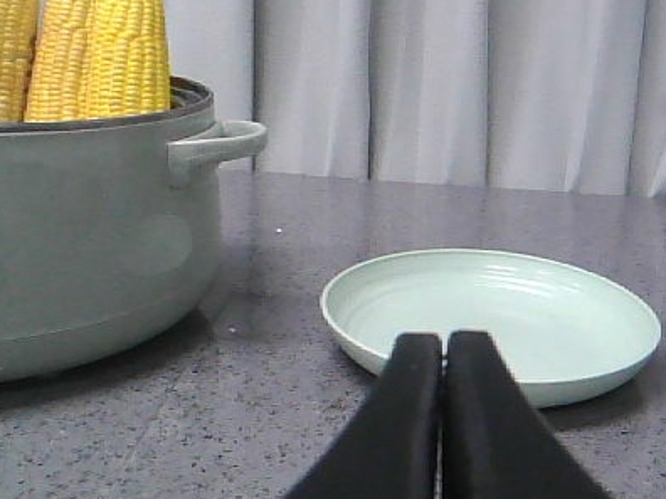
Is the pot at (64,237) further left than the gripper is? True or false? True.
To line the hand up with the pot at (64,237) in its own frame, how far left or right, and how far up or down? Left 17.6 cm, then down 9.2 cm.
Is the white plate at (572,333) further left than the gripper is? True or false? False.
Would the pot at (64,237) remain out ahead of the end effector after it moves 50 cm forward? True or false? False.
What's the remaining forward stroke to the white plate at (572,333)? Roughly 33.5 cm.
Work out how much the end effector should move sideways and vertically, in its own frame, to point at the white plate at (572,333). Right 8.0 cm, then down 19.4 cm.
